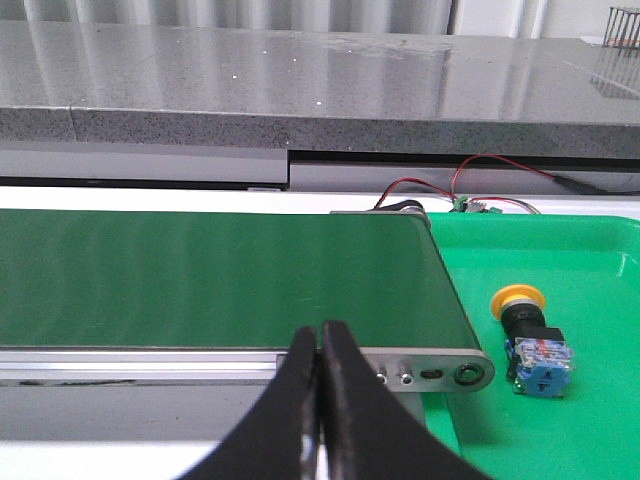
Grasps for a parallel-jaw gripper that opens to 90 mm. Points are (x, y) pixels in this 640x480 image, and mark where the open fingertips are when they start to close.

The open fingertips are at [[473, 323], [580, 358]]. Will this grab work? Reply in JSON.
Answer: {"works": true}

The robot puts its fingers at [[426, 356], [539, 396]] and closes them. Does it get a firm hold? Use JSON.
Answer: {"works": false, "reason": "finger_hits_object"}

